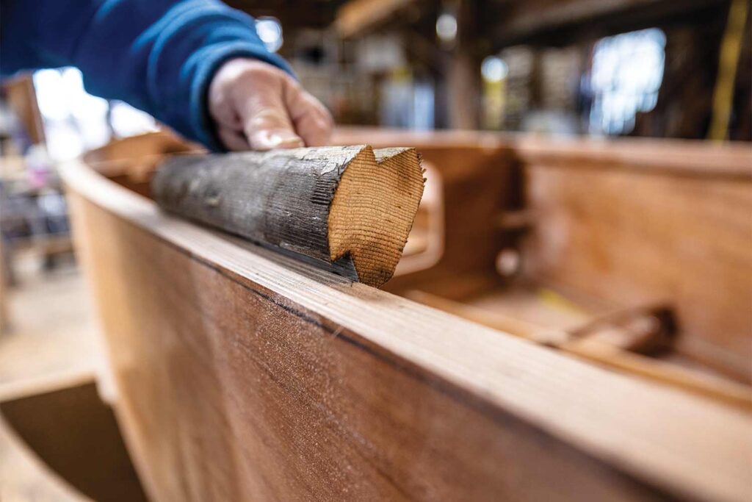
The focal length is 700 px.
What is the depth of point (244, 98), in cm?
65.5
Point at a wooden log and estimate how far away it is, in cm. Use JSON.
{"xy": [305, 201], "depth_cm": 44.5}
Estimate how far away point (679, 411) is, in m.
0.295
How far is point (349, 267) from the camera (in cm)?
43.9
